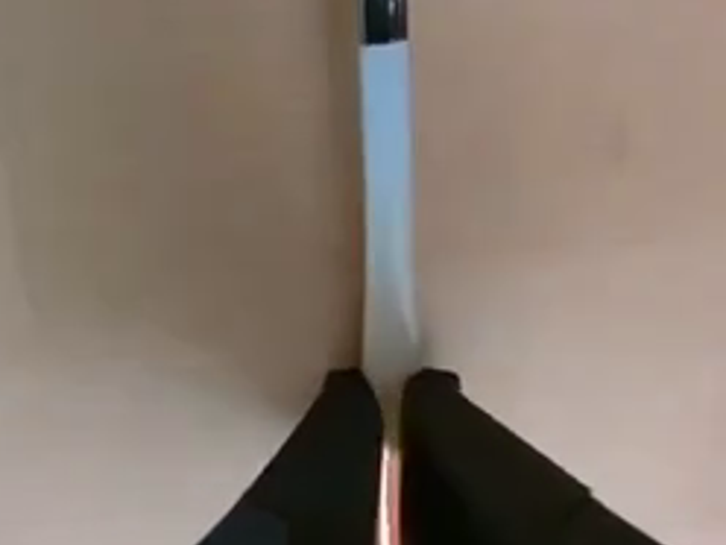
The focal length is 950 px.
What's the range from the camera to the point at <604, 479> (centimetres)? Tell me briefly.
Looks like 10.5 centimetres.
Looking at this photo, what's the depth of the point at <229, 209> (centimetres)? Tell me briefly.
Around 8.2 centimetres.
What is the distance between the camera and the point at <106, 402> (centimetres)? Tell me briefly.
I'd say 8.8 centimetres.
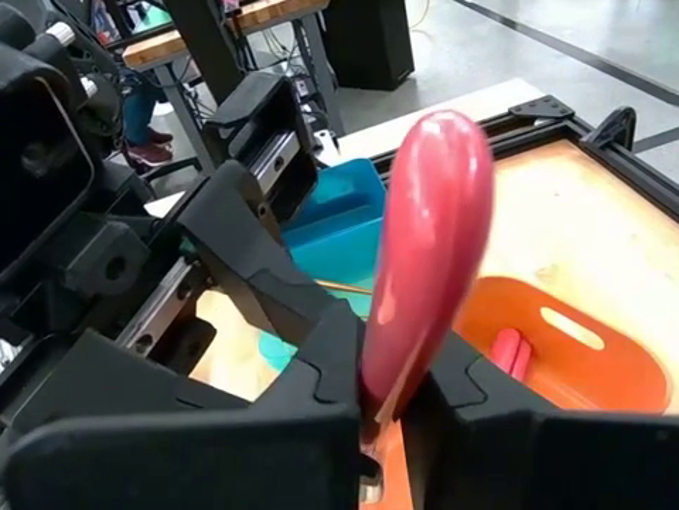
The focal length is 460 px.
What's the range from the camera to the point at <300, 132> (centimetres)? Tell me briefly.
Looks like 18.9 centimetres.
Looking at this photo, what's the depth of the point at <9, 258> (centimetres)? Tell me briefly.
Around 11.3 centimetres.
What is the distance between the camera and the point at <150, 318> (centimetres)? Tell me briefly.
I'd say 14.1 centimetres.
